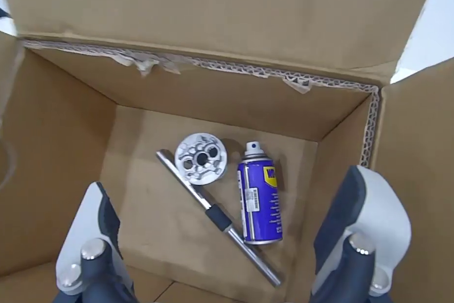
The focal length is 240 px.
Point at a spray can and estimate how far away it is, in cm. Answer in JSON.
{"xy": [262, 226], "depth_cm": 25.3}
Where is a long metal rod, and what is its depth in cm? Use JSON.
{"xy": [164, 156], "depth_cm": 30.7}
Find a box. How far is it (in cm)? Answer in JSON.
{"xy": [273, 32], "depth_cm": 14.2}
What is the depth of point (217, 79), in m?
0.182
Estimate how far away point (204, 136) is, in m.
0.265
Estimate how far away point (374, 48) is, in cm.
13.3
